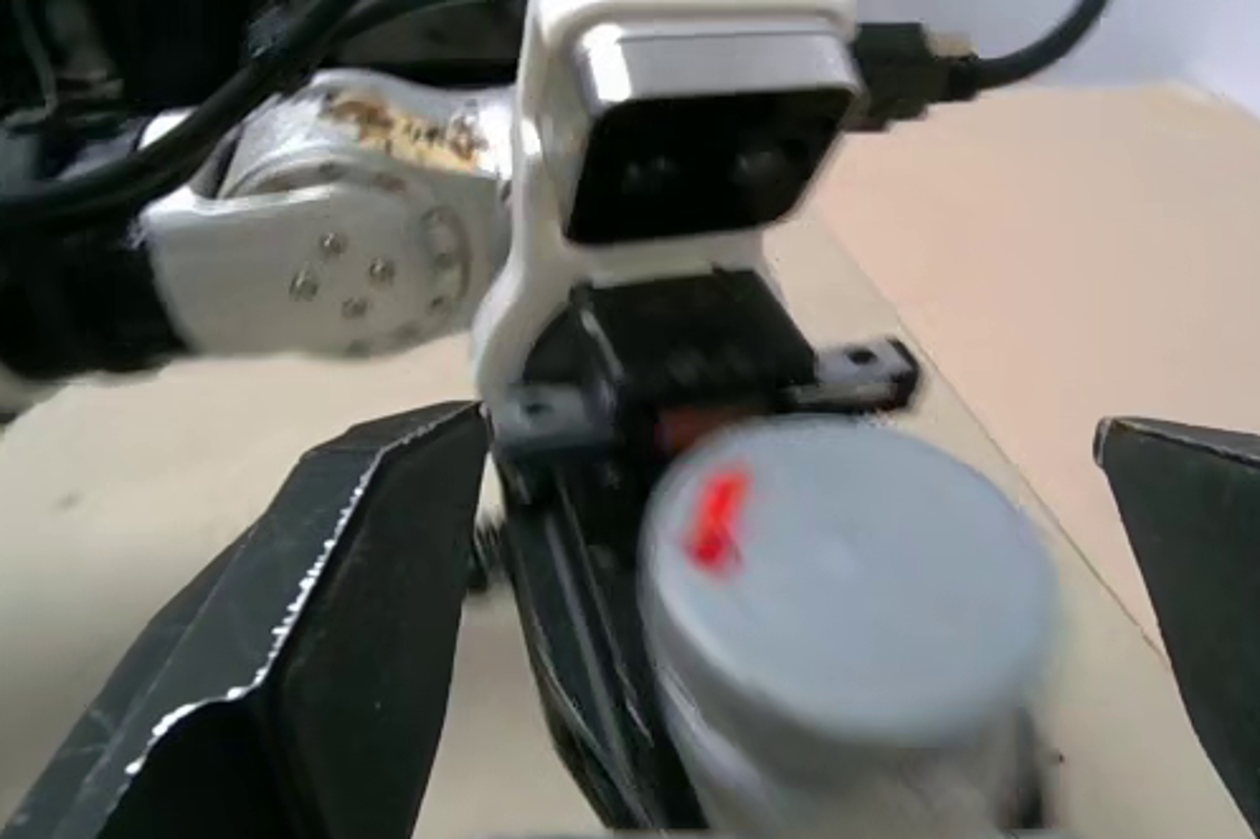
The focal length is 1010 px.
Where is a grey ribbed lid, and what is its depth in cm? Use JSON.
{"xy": [878, 607], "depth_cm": 10.2}
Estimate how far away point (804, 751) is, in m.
0.093
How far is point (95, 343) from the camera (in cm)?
22.3
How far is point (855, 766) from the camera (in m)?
0.093
